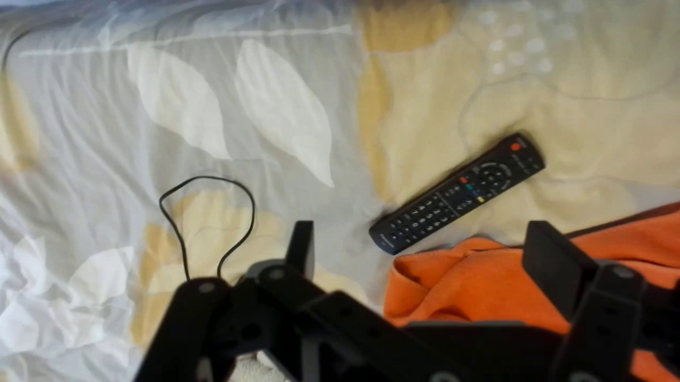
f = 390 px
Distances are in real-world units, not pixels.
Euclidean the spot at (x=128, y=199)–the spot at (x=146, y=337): 27 centimetres.
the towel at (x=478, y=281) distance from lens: 46 centimetres.
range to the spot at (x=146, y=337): 69 centimetres.
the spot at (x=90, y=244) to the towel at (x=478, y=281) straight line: 60 centimetres.
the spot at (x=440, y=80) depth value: 41 centimetres.
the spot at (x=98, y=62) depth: 51 centimetres.
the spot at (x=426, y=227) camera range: 46 centimetres.
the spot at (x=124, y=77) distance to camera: 51 centimetres.
